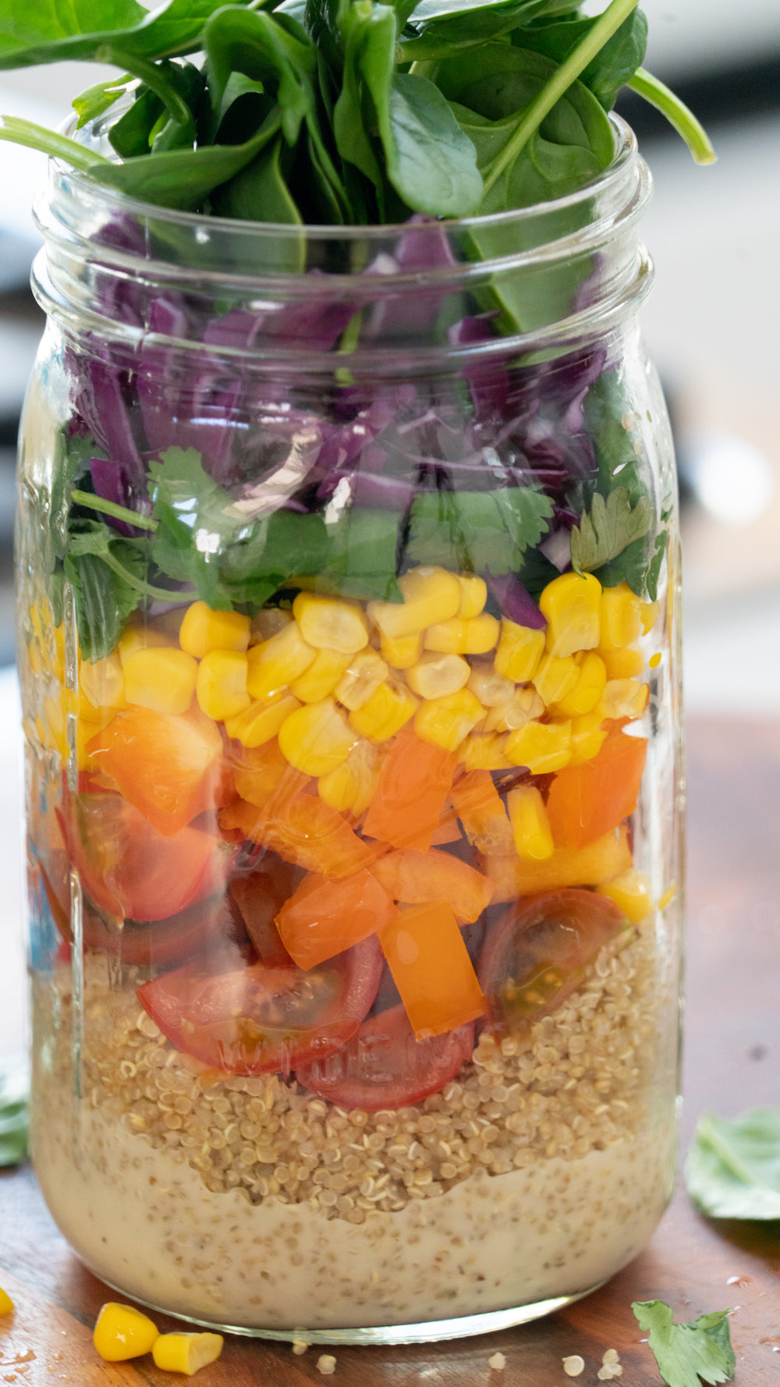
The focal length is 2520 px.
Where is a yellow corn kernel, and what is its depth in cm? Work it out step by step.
Pixel: (418, 602)
Edge pixels: (377, 624), (459, 581)
Size in pixels = sqrt((459 - 377)^2 + (624 - 581)^2) = 93 px
Real size: about 1.3 cm
Depth = focal length * real size / size in pixels = 2520 * 1.3 / 93 = 35.2 cm
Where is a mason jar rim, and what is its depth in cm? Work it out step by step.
Pixel: (356, 232)
Edge pixels: (35, 215), (643, 161)
Size in pixels = sqrt((643 - 35)^2 + (215 - 161)^2) = 610 px
Real size: about 8.3 cm
Depth = focal length * real size / size in pixels = 2520 * 8.3 / 610 = 34.3 cm
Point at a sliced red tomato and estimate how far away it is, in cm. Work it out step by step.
Pixel: (265, 1012)
Edge pixels: (157, 1023), (374, 998)
Size in pixels = sqrt((374 - 157)^2 + (1023 - 998)^2) = 218 px
Real size: about 3.2 cm
Depth = focal length * real size / size in pixels = 2520 * 3.2 / 218 = 37.0 cm
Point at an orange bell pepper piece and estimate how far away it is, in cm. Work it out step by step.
Pixel: (302, 834)
Edge pixels: (224, 809), (374, 857)
Size in pixels = sqrt((374 - 224)^2 + (857 - 809)^2) = 157 px
Real size: about 2.2 cm
Depth = focal length * real size / size in pixels = 2520 * 2.2 / 157 = 35.3 cm
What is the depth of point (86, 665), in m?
0.37
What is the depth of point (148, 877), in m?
0.37
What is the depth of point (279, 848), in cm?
35.8
